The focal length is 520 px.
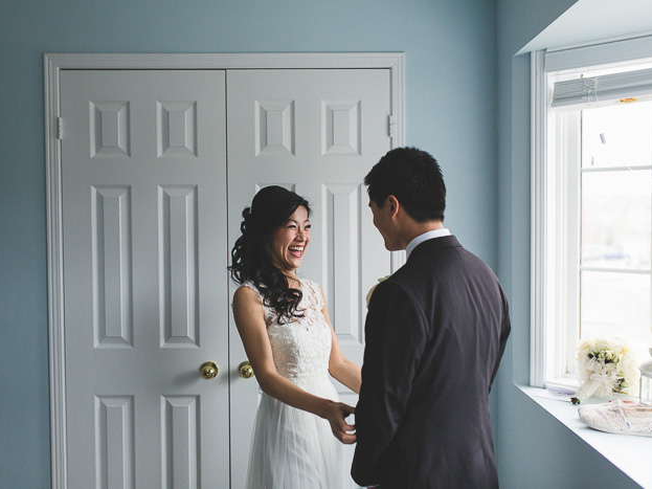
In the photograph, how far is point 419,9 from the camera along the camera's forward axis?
2154mm

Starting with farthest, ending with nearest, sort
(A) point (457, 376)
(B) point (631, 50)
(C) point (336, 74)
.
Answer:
(C) point (336, 74)
(B) point (631, 50)
(A) point (457, 376)

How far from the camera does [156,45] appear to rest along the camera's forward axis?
7.05ft

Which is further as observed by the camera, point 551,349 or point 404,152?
point 551,349

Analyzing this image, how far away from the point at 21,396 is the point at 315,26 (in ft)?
6.44

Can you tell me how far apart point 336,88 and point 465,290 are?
4.01 ft

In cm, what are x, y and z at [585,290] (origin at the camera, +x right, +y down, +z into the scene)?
(99, 18, 200)

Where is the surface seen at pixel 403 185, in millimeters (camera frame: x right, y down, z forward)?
(189, -143, 1274)

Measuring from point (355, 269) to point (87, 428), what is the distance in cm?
130

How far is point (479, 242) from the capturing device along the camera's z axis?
2.18 metres

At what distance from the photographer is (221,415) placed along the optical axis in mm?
2176

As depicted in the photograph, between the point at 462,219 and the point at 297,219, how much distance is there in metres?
0.79

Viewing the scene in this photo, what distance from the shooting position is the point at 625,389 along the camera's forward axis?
1.76 meters

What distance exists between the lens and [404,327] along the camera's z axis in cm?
117

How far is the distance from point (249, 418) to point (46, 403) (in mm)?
854

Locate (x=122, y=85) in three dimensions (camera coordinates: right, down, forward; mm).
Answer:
(-831, -651, 2145)

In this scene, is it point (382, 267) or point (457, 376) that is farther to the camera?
point (382, 267)

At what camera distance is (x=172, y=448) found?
2191 mm

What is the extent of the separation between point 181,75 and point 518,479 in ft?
6.82

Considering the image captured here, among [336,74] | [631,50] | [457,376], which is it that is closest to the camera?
[457,376]

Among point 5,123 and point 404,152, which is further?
point 5,123

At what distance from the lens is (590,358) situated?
1.76 meters

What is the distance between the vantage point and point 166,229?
2179 mm
